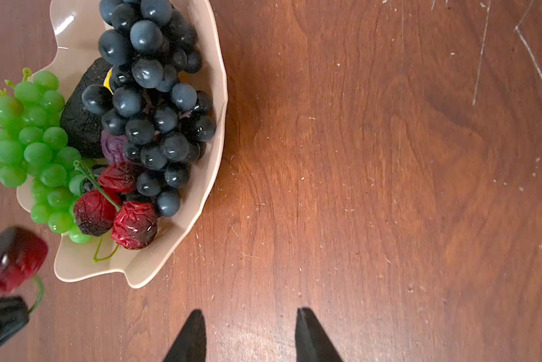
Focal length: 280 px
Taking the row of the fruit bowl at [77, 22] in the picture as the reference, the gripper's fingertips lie below it.
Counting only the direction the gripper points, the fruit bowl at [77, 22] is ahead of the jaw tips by 24 centimeters.
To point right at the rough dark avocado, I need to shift 15 centimeters left and 1 centimeter up.
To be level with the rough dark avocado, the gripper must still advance 18 centimeters.
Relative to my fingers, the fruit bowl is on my left.
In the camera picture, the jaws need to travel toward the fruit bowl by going up.
